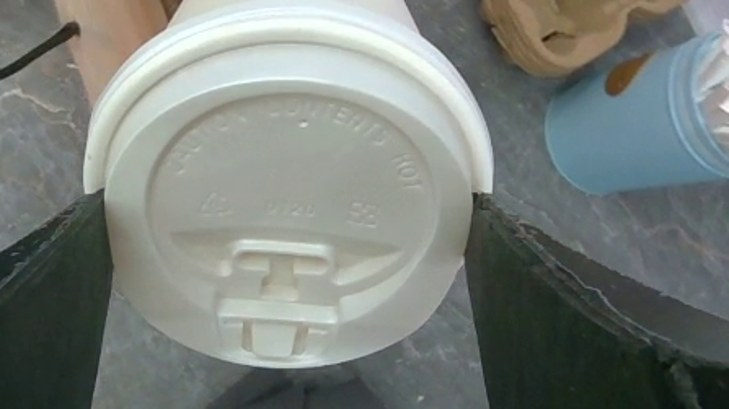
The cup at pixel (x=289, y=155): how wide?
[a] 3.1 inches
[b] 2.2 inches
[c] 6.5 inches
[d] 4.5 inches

[a]

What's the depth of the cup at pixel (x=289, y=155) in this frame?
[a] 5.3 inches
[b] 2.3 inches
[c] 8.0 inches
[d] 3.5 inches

[a]

